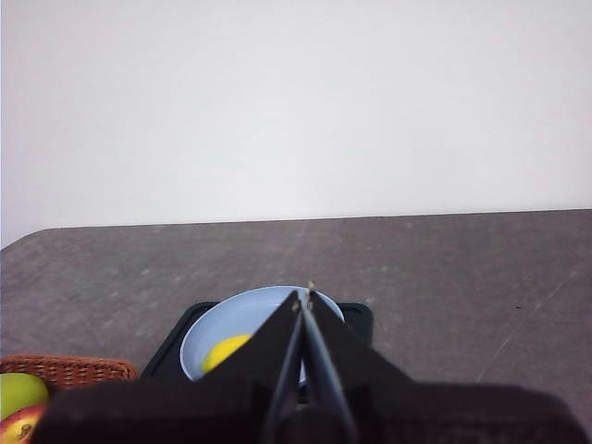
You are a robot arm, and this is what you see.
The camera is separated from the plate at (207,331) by 53.2 centimetres.
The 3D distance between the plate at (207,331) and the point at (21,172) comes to 69.9 centimetres.
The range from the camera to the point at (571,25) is 62.8 centimetres.
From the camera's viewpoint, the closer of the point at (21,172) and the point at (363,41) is the point at (363,41).
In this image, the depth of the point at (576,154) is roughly 70.4 centimetres.
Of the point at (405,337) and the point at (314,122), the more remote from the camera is the point at (314,122).
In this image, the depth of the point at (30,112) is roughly 87.1 centimetres.
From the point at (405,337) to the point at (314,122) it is 42.7 centimetres.
